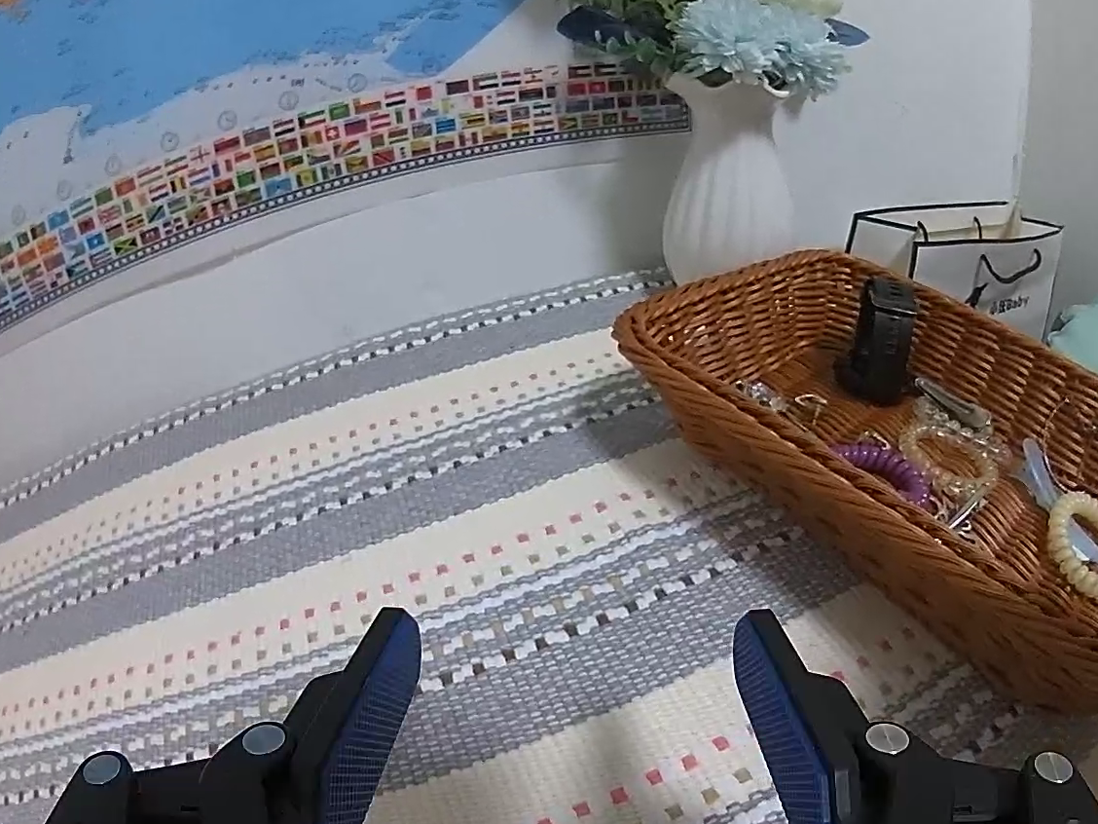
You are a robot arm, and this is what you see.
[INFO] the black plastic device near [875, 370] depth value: 0.279 m
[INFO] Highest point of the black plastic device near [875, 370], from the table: 0.079 m
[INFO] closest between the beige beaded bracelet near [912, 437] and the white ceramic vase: the beige beaded bracelet
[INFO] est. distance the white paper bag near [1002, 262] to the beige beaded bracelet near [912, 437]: 0.395 m
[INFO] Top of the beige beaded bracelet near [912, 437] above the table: 0.029 m
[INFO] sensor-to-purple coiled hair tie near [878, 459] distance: 0.246 m
